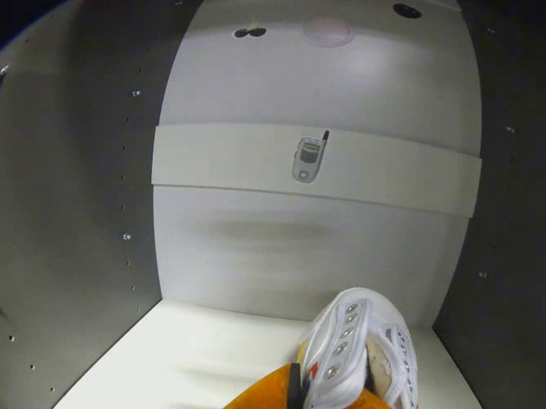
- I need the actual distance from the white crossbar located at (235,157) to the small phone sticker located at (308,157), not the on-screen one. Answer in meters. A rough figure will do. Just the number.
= 0.07
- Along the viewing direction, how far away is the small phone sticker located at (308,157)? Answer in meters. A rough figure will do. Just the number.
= 0.24
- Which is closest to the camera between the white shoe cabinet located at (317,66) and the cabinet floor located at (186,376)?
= cabinet floor
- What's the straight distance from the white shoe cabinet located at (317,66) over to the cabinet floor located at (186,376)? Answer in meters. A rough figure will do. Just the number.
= 0.34
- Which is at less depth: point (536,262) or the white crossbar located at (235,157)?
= point (536,262)
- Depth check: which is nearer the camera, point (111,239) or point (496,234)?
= point (496,234)
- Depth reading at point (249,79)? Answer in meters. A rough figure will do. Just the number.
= 0.24
